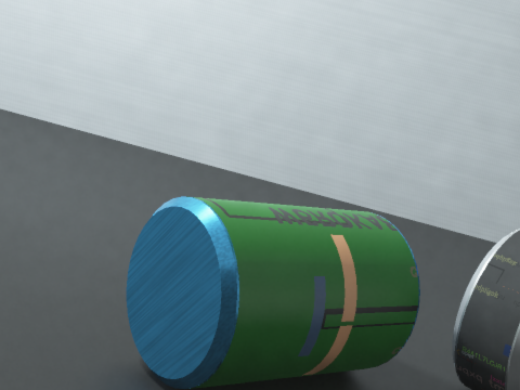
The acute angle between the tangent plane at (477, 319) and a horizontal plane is 89 deg.
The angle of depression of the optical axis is 11 deg.
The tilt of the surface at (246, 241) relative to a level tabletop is 37 deg.
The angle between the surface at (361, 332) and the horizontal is 85 deg.
